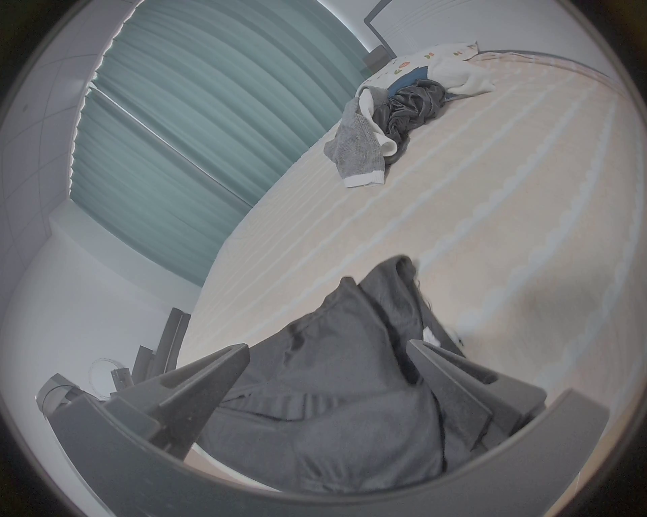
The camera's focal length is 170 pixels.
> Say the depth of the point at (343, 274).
Roughly 24 cm
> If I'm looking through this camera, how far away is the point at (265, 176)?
Roughly 147 cm
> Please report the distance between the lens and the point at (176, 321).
Roughly 180 cm
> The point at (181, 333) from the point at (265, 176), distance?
Roughly 218 cm
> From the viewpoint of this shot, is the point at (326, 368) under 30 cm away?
Yes
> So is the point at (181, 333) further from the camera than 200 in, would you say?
No
